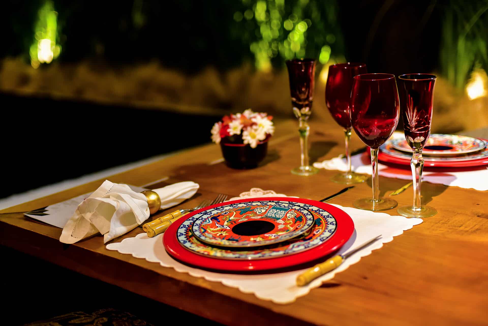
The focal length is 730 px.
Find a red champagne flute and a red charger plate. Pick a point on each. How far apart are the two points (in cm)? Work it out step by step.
Red champagne flute: at (416, 130), depth ~ 129.8 cm
Red charger plate: at (269, 263), depth ~ 112.3 cm
Gap across the image ~ 34.1 cm
Depth gap = 129.8 - 112.3 = 17.5 cm
Straight-line distance = sqrt(gap across the image**2 + depth gap**2) = sqrt(34.1**2 + 17.5**2) = 38.3 cm
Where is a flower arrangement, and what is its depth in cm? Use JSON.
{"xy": [243, 128], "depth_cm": 171.6}
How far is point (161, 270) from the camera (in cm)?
116.3
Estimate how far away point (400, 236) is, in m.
1.237
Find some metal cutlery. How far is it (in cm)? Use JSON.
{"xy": [328, 264], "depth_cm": 111.7}
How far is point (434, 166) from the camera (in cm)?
157.7
